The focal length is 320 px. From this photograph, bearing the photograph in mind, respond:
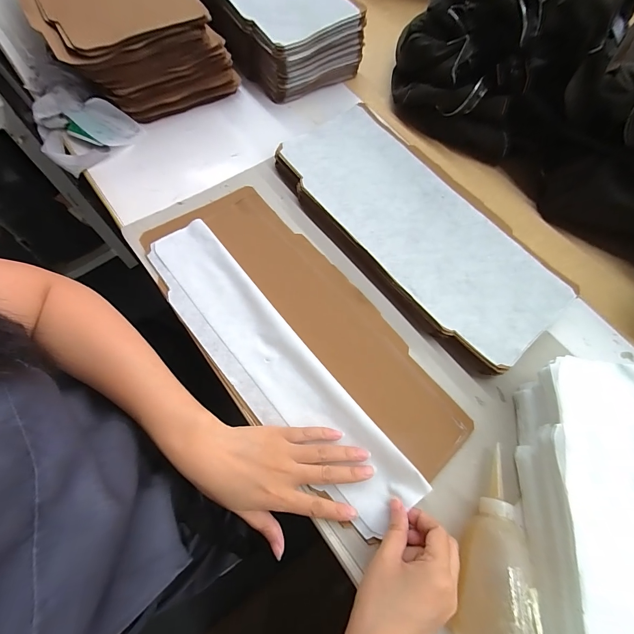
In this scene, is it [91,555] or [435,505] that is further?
[435,505]

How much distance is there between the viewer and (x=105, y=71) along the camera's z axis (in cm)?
42.6

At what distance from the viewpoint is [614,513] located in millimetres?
296

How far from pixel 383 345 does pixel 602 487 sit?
9.67 inches

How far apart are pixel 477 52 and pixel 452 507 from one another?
60.3 centimetres

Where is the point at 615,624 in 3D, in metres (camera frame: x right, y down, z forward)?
(0.236, 0.244, 0.254)

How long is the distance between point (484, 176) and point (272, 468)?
1.749 feet

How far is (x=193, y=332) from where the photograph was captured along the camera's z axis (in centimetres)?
38.1

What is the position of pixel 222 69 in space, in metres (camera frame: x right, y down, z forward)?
(-0.147, -0.385, 0.500)

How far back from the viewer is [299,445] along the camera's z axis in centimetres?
32.8

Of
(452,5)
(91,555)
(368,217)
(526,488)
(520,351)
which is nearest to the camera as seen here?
(91,555)

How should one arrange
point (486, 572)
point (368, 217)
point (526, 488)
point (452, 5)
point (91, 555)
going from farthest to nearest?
point (452, 5)
point (368, 217)
point (526, 488)
point (486, 572)
point (91, 555)

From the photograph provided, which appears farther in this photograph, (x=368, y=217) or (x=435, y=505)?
(x=368, y=217)

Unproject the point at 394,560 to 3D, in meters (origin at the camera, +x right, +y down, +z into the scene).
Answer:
(0.066, 0.207, 0.274)

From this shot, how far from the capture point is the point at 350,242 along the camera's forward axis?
43.3cm

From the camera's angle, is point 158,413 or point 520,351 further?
point 520,351

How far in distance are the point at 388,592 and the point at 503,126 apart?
0.606 meters

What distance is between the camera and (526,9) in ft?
1.335

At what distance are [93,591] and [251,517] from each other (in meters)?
0.139

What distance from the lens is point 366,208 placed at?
0.442 meters

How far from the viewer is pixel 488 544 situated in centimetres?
29.4

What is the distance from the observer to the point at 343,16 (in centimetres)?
49.5

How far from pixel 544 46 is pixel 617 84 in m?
0.115
